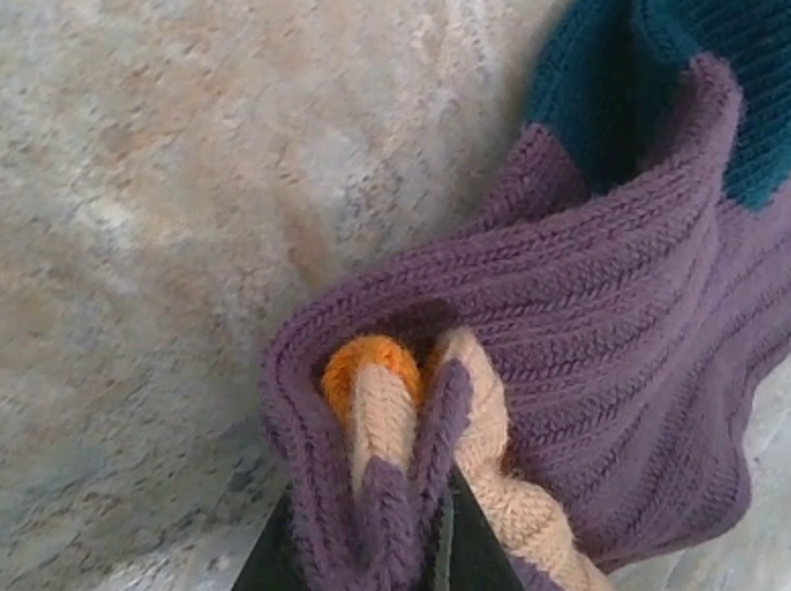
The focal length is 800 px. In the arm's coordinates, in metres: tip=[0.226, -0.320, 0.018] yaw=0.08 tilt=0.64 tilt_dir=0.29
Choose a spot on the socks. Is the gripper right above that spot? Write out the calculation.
Socks: at (627, 338)
Going straight down, the gripper lands at: (319, 447)
Gap right in the image ≈ 0.031 m
Gap up in the image ≈ 0.016 m
Image right, in the arm's axes = (cos(yaw), sin(yaw)) = (cos(0.08), sin(0.08)) = (0.997, 0.080)
Image up, in the arm's axes = (-sin(yaw), cos(yaw)) = (-0.080, 0.997)
Move = gap right × image right + gap up × image up = 0.031 × (0.997, 0.080) + 0.016 × (-0.080, 0.997) = (0.030, 0.018) m
New position = tip + move = (0.226, -0.320) + (0.030, 0.018) = (0.256, -0.302) m
Length of the move = √(0.030² + 0.018²) = 0.035 m
Lined up (within 0.02 m)? 0.035 ≥ 0.02, so no
